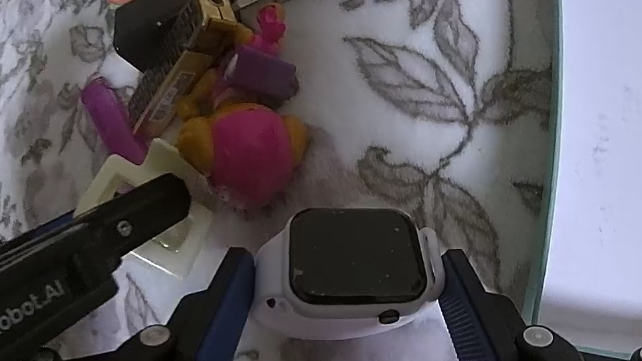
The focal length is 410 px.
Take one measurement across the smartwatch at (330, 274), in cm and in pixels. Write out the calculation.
Real span ≈ 5.1 cm
Endpoints: (256, 274), (443, 274)
Apparent span = 443 - 256 = 187 px
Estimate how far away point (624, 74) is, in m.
0.13
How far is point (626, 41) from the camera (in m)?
0.13
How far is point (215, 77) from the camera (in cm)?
16.1
